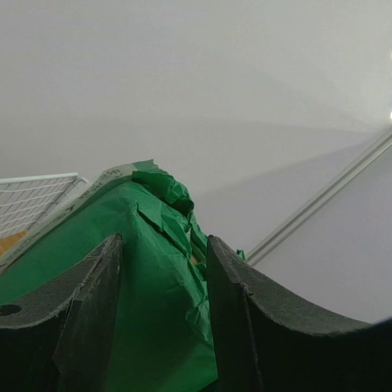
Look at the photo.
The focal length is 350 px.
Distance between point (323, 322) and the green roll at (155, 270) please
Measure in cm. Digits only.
8.3
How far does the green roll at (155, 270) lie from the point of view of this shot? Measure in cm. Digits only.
13.9
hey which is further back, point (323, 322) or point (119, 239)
point (119, 239)
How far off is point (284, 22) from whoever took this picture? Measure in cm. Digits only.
45.4
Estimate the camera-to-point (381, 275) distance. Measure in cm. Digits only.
85.0
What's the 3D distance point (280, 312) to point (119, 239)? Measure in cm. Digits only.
7.7
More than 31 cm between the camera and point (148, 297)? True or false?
False.
